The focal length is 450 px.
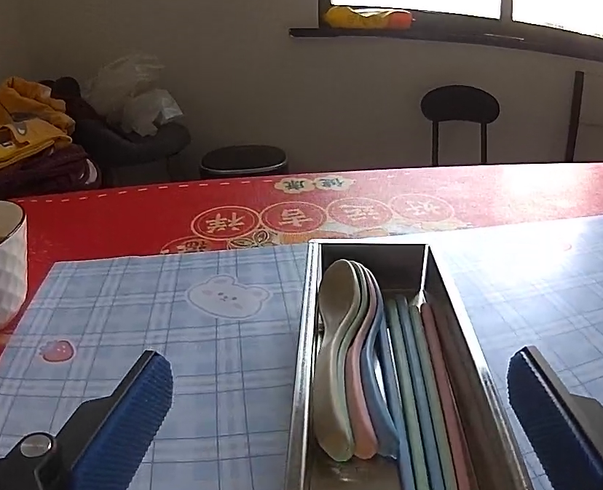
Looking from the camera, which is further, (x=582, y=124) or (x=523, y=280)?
(x=582, y=124)

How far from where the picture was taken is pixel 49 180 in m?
0.669

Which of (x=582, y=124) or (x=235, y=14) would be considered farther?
(x=582, y=124)

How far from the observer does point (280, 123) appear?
4.132 ft

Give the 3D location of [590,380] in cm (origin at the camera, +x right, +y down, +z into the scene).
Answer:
(18.2, 8.9, 23.5)

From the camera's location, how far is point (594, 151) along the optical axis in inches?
57.18

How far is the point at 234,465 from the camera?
20.4 centimetres

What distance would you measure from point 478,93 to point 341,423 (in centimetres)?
125.5

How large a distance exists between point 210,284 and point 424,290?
0.169m

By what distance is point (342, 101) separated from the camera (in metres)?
1.258

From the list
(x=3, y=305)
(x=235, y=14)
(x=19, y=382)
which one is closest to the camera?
(x=19, y=382)

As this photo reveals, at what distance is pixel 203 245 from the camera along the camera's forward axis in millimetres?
423

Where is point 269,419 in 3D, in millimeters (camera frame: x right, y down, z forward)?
(-18, 95, 233)

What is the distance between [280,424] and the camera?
22.9 centimetres

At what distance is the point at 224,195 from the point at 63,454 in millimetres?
485

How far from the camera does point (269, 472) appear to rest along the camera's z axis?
201 millimetres

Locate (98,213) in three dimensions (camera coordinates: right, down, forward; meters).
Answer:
(-0.242, -0.035, 0.495)

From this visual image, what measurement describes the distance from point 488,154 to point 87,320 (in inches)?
54.85

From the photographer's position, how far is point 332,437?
0.647 feet

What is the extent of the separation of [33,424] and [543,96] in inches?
63.90

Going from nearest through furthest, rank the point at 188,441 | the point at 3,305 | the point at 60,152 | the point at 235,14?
the point at 188,441 < the point at 3,305 < the point at 60,152 < the point at 235,14

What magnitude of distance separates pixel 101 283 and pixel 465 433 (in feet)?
1.002
